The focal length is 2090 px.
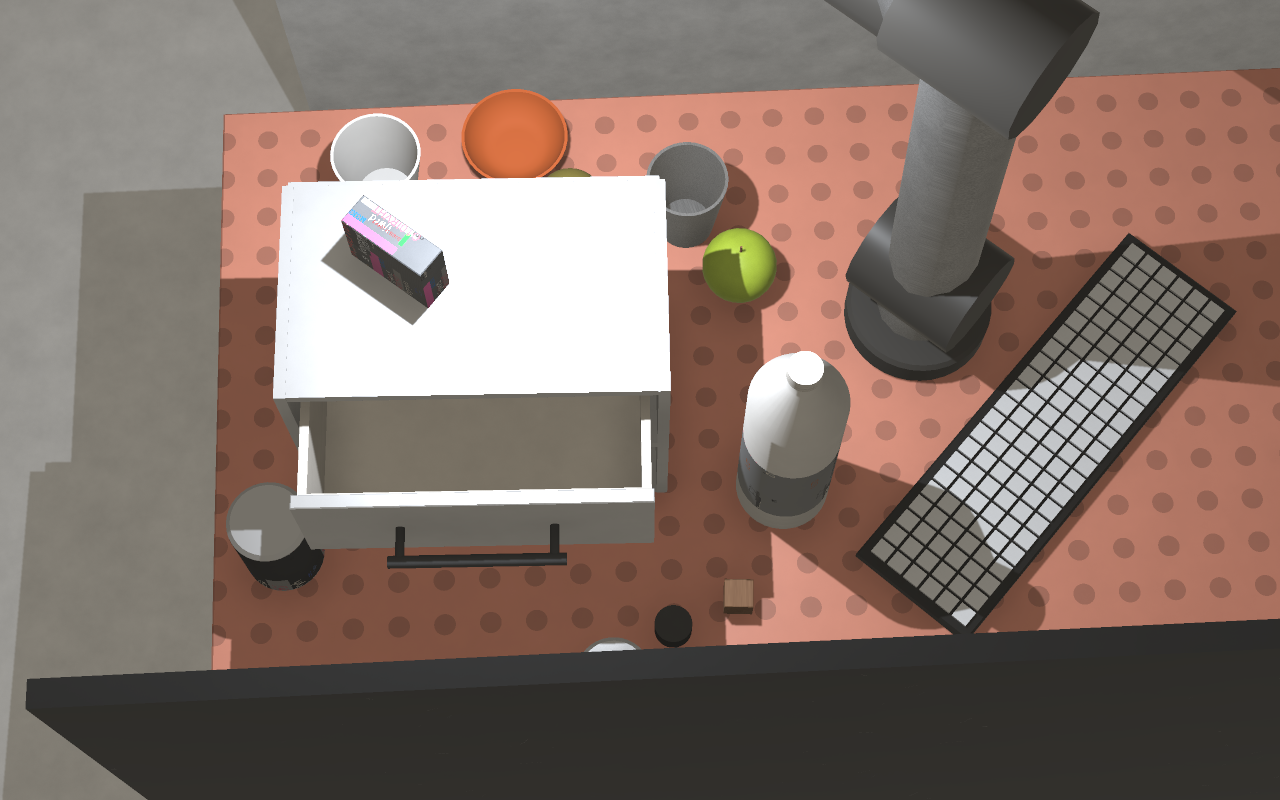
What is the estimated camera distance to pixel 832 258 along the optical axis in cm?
208.0

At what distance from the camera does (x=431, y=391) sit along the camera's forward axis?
173.7 centimetres

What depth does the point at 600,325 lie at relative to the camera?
1.757 metres

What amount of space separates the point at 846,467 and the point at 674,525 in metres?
0.175

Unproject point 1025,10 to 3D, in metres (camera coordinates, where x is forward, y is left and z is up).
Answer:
(1.434, -0.264, 0.267)

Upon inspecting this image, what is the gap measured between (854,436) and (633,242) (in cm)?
35.7

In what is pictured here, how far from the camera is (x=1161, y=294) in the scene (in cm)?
205.1

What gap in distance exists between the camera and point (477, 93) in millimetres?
2842

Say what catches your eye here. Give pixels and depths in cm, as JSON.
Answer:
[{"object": "bowl", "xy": [514, 135], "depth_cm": 212.3}, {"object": "cap", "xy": [673, 626], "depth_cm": 192.8}]

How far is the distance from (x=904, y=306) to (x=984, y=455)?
17.5 centimetres

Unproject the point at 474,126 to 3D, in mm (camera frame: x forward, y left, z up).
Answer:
(2110, 167, 276)

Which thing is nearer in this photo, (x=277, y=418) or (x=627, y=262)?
(x=627, y=262)

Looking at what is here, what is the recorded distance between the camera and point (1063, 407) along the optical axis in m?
2.007

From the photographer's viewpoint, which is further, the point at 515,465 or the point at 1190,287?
the point at 1190,287

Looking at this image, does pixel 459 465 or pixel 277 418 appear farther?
pixel 277 418

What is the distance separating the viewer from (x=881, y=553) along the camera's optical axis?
1.957 meters

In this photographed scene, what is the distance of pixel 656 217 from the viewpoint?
179.1 cm

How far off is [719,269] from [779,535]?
0.262m
